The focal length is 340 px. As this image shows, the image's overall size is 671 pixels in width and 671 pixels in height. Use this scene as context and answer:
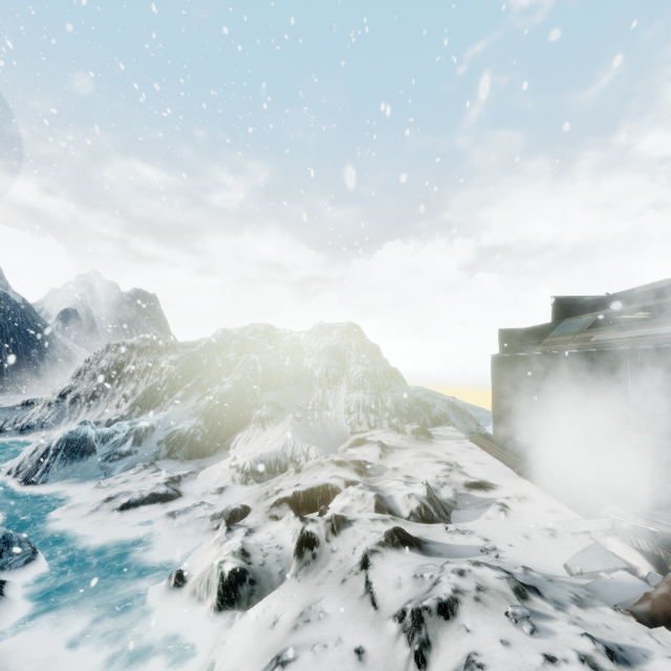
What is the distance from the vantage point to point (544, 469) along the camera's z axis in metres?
7.58

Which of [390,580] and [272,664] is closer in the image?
[272,664]

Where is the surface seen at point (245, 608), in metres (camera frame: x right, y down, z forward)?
(-1.25, 3.81, 4.68)

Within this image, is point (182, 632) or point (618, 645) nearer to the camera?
point (618, 645)

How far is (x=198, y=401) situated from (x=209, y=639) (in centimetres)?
1060

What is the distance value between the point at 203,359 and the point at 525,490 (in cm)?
1433

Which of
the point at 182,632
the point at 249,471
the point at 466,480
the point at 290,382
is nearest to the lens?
the point at 182,632

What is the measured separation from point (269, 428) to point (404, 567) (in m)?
9.31

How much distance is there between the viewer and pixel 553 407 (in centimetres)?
783

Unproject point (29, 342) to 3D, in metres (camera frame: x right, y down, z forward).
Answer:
(-31.63, 0.71, 34.72)

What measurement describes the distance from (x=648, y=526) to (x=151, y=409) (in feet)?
51.1

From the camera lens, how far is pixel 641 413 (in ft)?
17.7

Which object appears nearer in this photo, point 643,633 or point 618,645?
point 618,645

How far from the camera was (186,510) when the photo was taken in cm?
767

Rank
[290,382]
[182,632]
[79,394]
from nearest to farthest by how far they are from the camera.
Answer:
[182,632]
[290,382]
[79,394]

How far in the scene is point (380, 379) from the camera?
15.1 metres

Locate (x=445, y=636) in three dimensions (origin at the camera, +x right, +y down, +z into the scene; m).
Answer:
(0.97, 2.67, 2.97)

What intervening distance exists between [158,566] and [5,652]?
2.15 m

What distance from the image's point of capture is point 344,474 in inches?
314

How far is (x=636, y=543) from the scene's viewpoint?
4617 mm

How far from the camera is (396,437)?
36.5ft

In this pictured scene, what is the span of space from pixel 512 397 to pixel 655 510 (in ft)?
16.0

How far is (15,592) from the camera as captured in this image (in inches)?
204
